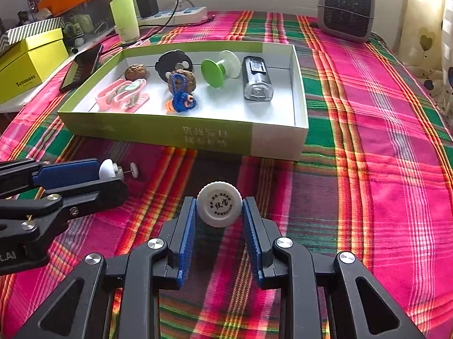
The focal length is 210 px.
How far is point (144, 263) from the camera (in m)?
0.066
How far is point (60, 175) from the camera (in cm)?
12.3
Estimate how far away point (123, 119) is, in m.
0.158
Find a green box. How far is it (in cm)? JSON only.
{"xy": [225, 121], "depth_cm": 13.7}
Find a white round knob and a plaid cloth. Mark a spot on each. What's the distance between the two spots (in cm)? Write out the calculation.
White round knob: at (219, 199), depth ~ 11.6 cm
Plaid cloth: at (380, 186), depth ~ 12.8 cm
Offset in the image plane ~ 12.9 cm
Depth offset = 12.8 - 11.6 = 1.2 cm
Total distance = sqrt(offset in the image plane**2 + depth offset**2) = sqrt(12.9**2 + 1.2**2) = 13.0 cm
